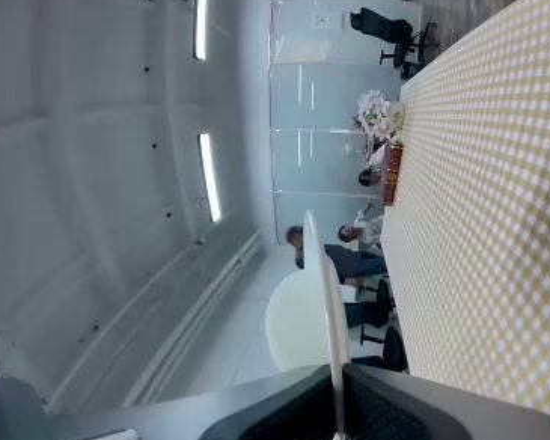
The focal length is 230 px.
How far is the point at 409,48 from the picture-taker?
7.862ft

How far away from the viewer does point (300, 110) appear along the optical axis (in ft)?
11.633

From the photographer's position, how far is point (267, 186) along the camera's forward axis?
4.260 meters

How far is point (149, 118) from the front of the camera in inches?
122.94

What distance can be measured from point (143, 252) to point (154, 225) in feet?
1.399

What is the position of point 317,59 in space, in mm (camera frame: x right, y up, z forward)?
(506, 2474, 3153)

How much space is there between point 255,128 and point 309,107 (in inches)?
38.81

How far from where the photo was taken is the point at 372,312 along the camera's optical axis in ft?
8.471

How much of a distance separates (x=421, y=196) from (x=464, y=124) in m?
0.274

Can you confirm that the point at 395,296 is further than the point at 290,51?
No

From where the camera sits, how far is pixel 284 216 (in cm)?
438.7

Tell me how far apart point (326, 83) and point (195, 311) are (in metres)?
3.630

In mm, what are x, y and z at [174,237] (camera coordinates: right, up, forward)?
(-1645, -252, 3748)

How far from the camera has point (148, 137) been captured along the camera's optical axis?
316.6cm

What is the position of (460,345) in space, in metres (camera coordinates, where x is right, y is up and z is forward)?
(0.292, -0.205, 0.252)

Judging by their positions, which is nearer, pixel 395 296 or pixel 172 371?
pixel 395 296

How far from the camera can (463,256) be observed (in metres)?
0.294

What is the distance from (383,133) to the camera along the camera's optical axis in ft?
2.782

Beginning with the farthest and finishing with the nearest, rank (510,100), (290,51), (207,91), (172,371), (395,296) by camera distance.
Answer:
(207,91) > (290,51) > (172,371) > (395,296) > (510,100)

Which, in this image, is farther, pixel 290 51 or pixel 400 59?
pixel 290 51

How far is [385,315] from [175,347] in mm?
2540

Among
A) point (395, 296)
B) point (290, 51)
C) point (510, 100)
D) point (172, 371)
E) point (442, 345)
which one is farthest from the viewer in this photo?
point (290, 51)

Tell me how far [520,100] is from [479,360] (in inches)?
14.31
